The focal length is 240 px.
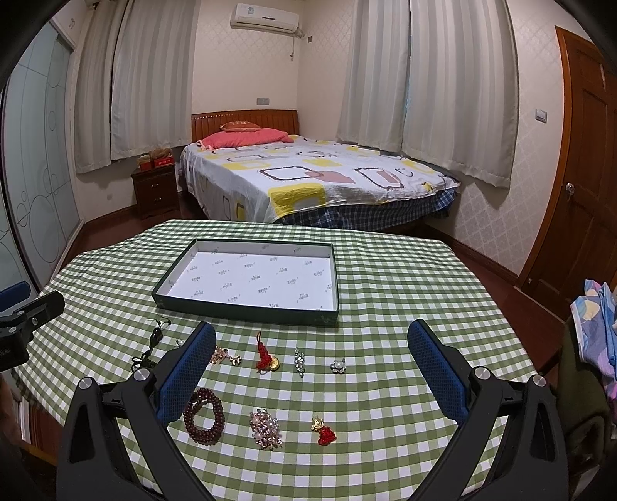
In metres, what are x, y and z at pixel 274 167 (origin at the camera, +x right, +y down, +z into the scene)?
(-0.170, -0.419, 1.028)

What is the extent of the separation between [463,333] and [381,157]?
1564mm

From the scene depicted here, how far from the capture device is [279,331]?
13.96 inches

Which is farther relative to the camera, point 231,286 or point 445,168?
point 445,168

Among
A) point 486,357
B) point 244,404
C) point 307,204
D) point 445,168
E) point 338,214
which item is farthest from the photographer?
point 445,168

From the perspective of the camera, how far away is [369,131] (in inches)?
72.92

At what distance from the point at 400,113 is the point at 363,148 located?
497mm

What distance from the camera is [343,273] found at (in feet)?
1.623

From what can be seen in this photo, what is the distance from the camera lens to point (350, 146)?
80.06 inches

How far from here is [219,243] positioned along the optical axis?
1.729 ft

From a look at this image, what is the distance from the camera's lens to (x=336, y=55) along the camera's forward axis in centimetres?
185.3

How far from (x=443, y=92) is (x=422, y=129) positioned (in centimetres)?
36.5

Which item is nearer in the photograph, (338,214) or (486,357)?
(486,357)

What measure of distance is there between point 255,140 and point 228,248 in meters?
1.912

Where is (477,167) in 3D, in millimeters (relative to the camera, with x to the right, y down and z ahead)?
(1140, -623, 1240)

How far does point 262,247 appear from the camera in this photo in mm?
530

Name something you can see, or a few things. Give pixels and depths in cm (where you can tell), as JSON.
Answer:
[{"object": "red tassel charm", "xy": [265, 357], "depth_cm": 30.2}, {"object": "small red charm", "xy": [324, 431], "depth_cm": 21.3}, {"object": "shallow dark green box", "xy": [247, 308], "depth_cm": 34.9}, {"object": "pearl flower", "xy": [338, 365], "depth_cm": 29.9}, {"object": "crystal brooch", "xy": [299, 360], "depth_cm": 30.2}, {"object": "dark red bead bracelet", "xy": [203, 416]}]

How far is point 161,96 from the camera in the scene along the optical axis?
1.608 metres
